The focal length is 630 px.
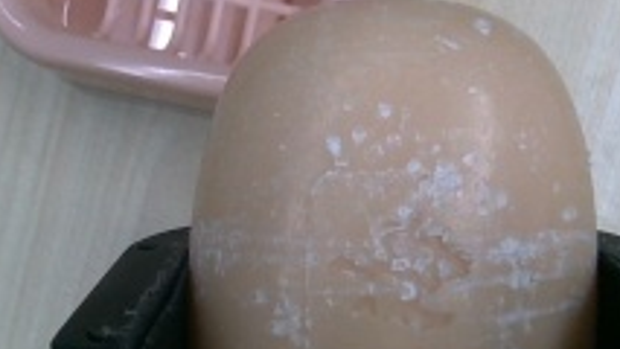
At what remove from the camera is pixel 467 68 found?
0.08 m

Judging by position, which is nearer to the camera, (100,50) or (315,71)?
(315,71)

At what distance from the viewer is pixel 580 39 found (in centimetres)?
16.9

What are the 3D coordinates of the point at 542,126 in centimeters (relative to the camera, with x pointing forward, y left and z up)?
(7.9, -2.9, 0.6)

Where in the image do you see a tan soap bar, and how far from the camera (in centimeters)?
(391, 277), 7.2 centimeters

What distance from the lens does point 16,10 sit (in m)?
0.15

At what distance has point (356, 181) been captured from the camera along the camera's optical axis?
0.242ft

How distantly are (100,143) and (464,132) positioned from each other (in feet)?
0.41

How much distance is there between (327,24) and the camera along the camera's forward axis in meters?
0.08

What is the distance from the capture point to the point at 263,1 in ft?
0.53

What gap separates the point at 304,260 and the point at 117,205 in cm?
11.3

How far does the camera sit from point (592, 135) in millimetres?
168

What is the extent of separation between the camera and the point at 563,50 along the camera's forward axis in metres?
0.17

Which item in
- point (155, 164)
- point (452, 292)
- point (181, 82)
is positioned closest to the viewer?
point (452, 292)

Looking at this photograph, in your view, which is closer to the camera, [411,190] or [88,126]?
[411,190]

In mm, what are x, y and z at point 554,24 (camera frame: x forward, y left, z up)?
(170, -65, 40)

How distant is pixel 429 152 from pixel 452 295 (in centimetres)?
1.7

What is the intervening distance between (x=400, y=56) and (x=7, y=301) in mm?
145
